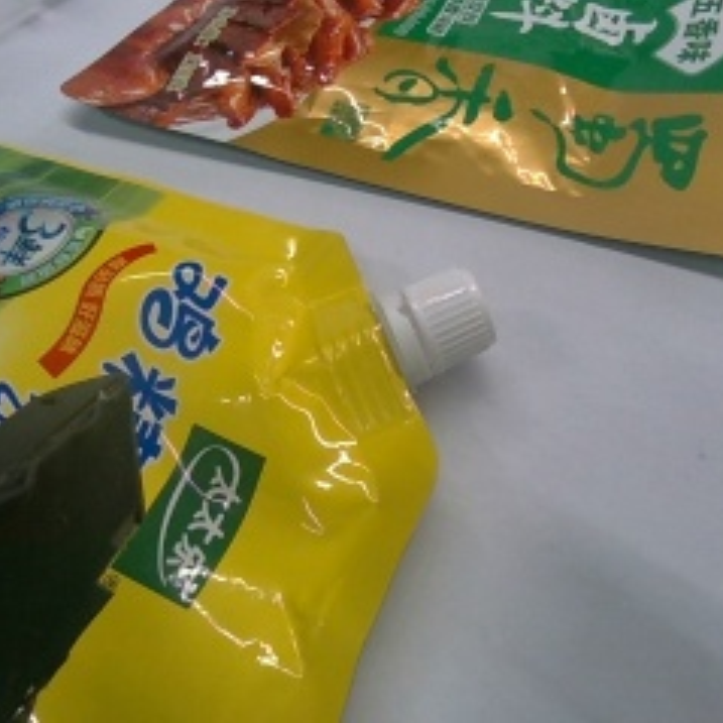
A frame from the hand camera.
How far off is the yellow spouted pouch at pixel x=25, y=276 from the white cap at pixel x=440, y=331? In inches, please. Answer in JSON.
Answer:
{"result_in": 4.0}
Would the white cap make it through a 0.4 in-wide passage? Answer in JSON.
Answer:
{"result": false}
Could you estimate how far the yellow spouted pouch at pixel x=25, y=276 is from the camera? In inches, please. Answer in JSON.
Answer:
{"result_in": 6.2}
